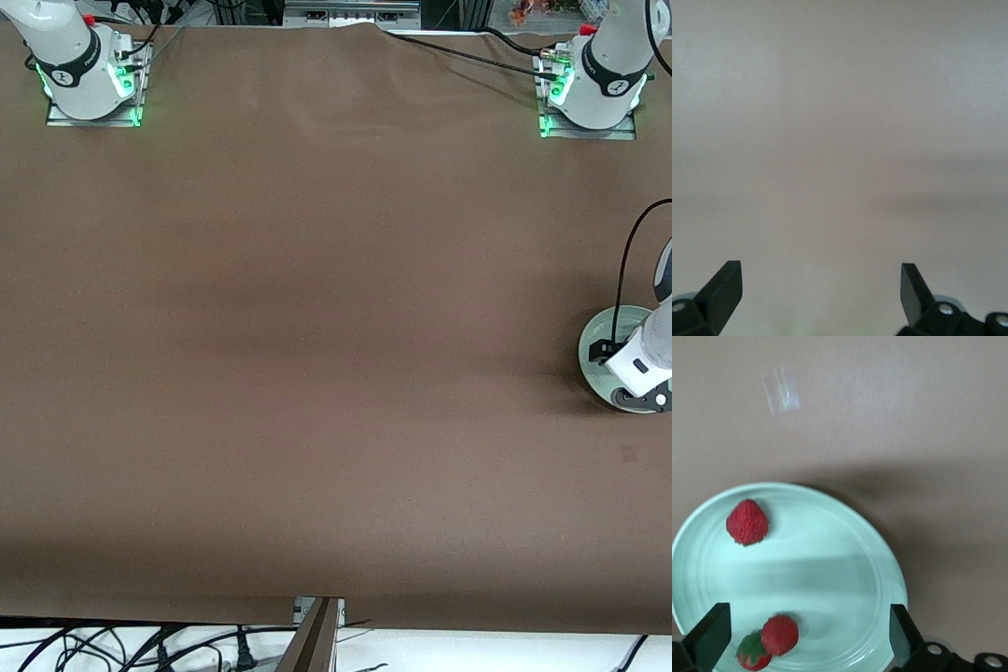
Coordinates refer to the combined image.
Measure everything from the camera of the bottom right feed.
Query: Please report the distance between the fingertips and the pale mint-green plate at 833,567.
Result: It measures 63 mm.
